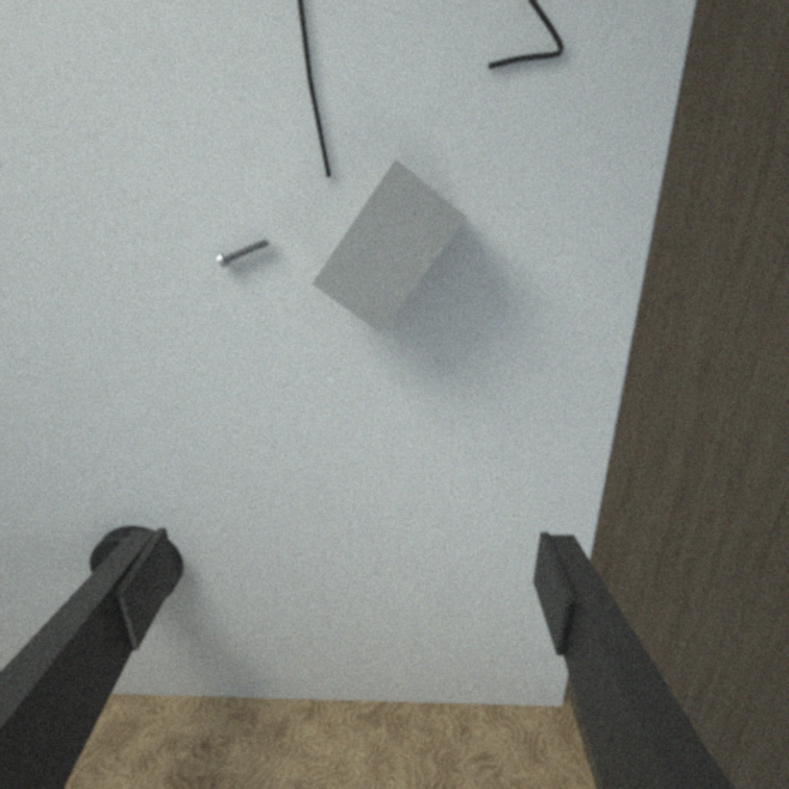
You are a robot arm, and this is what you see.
Is the pointing axis of your fingers within 5 cm of the bolt? Answer yes or no.
no
Is the pointing axis of your fingers within 5 cm of the block? Answer yes or no.
yes
How far should you strafe to line up with the surface at (240, 406) (centimetres)?
left by 13.5 cm
